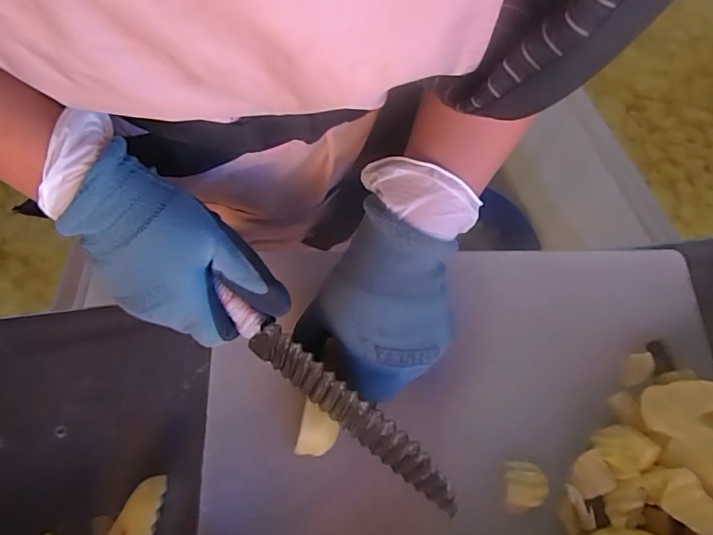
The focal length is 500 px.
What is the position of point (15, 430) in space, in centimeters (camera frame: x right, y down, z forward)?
(-23.7, 11.2, 33.4)

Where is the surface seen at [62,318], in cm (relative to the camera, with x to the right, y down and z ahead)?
(-22.1, 3.8, 36.0)

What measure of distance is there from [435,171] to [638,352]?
21.3 centimetres

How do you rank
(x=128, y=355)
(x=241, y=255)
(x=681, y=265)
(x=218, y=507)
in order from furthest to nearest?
(x=681, y=265) > (x=128, y=355) > (x=218, y=507) > (x=241, y=255)

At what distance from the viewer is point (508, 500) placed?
0.334 m

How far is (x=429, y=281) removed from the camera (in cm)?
30.1

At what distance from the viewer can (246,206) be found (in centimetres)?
37.8

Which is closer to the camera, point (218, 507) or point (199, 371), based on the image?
point (218, 507)

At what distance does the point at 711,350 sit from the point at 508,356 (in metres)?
0.142

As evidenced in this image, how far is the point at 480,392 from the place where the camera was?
1.189 ft

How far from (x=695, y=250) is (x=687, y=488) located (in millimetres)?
185

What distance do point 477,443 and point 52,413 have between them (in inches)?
11.51

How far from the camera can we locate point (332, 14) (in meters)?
0.163

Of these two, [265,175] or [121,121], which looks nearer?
[121,121]

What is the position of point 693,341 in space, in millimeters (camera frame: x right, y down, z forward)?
(236, 51, 382)

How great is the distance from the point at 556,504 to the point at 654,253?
0.204 meters

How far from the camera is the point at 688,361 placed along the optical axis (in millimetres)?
378

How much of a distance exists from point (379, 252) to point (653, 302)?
0.768ft

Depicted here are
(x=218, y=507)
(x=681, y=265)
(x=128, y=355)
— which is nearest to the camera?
(x=218, y=507)

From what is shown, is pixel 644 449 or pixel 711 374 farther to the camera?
pixel 711 374

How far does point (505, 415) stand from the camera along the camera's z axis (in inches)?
14.07

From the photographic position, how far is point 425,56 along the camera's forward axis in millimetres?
186

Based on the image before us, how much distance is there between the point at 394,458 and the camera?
298 millimetres
